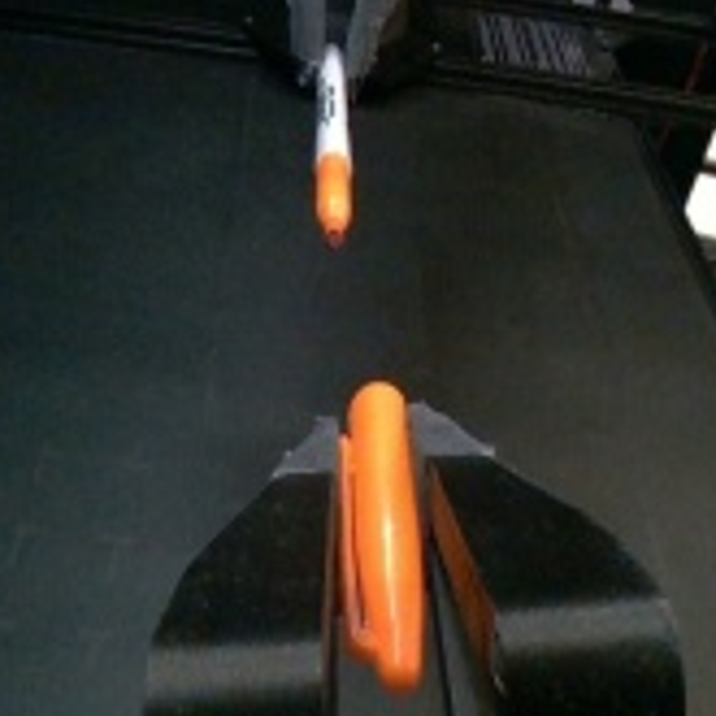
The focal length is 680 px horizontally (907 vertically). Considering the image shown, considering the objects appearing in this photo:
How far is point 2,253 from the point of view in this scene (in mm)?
473

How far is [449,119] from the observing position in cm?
66.2

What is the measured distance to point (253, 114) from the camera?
2.032 feet

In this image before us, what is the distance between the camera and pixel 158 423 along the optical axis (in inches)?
16.16

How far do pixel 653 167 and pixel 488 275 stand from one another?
24.9 cm

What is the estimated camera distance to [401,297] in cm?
50.5

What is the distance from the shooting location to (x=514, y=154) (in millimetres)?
642

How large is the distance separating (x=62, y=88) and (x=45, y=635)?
40.7 cm

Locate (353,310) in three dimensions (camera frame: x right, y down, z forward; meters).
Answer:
(-0.003, -0.026, 0.490)

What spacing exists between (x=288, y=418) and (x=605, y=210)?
347 mm

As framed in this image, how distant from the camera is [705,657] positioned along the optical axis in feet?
1.223

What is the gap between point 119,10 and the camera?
26.31 inches

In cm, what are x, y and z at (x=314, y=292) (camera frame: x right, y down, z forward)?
(-3.1, -3.6, 49.4)

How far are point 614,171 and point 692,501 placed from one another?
29.9 cm

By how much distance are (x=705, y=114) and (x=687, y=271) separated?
240mm

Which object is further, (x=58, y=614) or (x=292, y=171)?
(x=292, y=171)

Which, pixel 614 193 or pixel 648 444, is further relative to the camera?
pixel 614 193

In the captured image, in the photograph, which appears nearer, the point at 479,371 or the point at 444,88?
the point at 479,371

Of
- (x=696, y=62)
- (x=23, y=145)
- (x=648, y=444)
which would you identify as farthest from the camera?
(x=696, y=62)

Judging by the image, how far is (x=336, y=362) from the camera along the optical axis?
458 mm

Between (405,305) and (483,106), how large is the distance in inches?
10.39

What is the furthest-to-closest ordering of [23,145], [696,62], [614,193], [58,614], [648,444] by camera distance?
[696,62], [614,193], [23,145], [648,444], [58,614]

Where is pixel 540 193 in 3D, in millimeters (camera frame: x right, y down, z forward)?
(165, -112, 611)
